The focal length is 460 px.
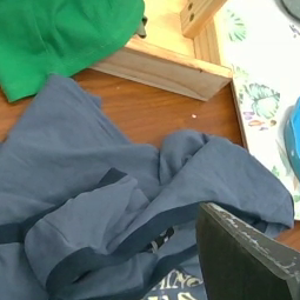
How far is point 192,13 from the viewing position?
0.621 meters

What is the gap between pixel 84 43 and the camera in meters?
0.478

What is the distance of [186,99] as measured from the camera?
0.584 metres

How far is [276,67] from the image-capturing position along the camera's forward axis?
704 mm

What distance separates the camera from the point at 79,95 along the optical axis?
1.549ft

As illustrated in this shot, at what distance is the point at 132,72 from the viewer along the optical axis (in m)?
0.536

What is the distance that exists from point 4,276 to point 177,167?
212 millimetres

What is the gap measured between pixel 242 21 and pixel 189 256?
0.418 meters

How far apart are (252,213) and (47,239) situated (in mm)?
227

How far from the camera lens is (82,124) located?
1.515 feet

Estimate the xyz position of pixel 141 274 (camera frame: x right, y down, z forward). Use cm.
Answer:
(-0.8, 10.6, 39.6)

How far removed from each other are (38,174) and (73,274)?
118 mm

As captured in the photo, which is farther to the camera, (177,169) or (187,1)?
(187,1)

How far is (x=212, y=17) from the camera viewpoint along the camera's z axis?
601 mm

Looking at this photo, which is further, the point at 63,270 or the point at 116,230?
the point at 116,230

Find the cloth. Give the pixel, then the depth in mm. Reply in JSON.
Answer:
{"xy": [66, 209], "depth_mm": 341}

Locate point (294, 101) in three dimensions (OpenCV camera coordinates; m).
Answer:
(0.206, -0.070, 0.689)

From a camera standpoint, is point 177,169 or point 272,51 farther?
point 272,51
